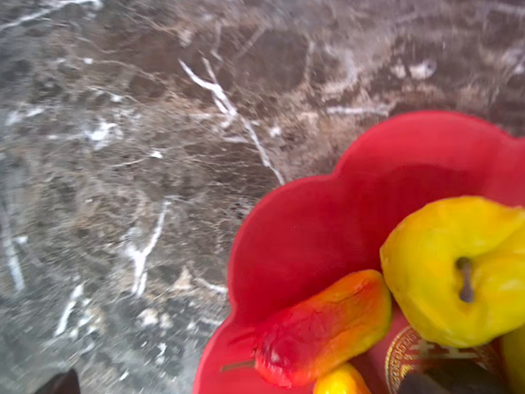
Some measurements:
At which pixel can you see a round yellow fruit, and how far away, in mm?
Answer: (464, 267), 135 mm
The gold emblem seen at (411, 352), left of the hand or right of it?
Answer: Right.
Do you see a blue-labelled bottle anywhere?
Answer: No.
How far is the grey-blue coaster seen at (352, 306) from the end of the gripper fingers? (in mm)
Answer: Not in the image.
